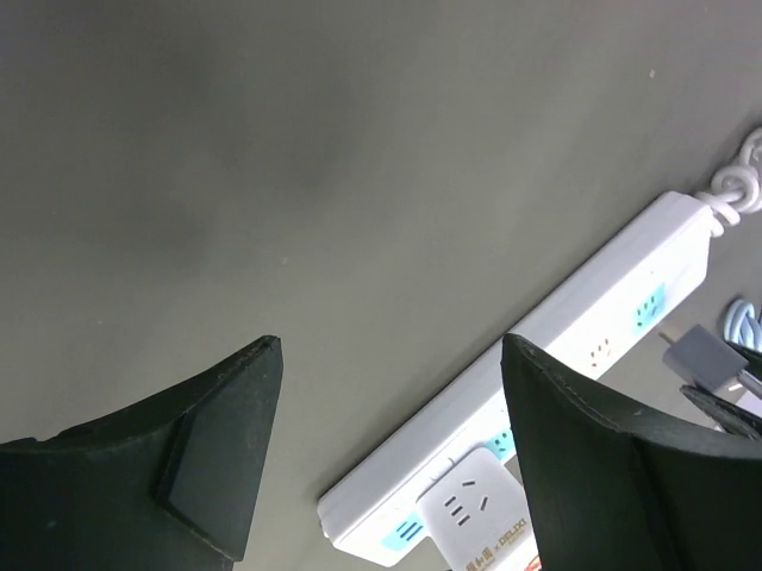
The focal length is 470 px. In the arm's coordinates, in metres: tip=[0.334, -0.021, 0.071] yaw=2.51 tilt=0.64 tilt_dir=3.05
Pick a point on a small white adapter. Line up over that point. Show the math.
Small white adapter: pixel (474, 510)
Going straight down, the gripper lands at: (315, 270)
Error right in the picture ≈ 0.053 m
Error up in the picture ≈ -0.138 m
Picture right, in the arm's axes = (cos(yaw), sin(yaw)) = (cos(2.51), sin(2.51)) = (-0.807, 0.590)
Picture up, in the arm's axes = (-sin(yaw), cos(yaw)) = (-0.590, -0.807)
Move = error right · picture right + error up · picture up = 0.053 · (-0.807, 0.590) + (-0.138) · (-0.590, -0.807) = (0.039, 0.143) m
Target = tip + move = (0.334, -0.021) + (0.039, 0.143) = (0.373, 0.122) m
Length of the move = √(0.039² + 0.143²) = 0.148 m
Already lined up (within 0.02 m)? 0.148 ≥ 0.02, so no
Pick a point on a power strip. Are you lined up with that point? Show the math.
Power strip: pixel (647, 270)
Going straight down, the gripper lands at: (315, 270)
Error right in the picture ≈ 0.196 m
Error up in the picture ≈ -0.046 m
Picture right, in the arm's axes = (cos(yaw), sin(yaw)) = (cos(2.51), sin(2.51)) = (-0.807, 0.590)
Picture up, in the arm's axes = (-sin(yaw), cos(yaw)) = (-0.590, -0.807)
Move = error right · picture right + error up · picture up = 0.196 · (-0.807, 0.590) + (-0.046) · (-0.590, -0.807) = (-0.131, 0.153) m
Target = tip + move = (0.334, -0.021) + (-0.131, 0.153) = (0.203, 0.132) m
Length of the move = √((-0.131)² + 0.153²) = 0.201 m
Lined up (within 0.02 m)? 0.201 ≥ 0.02, so no
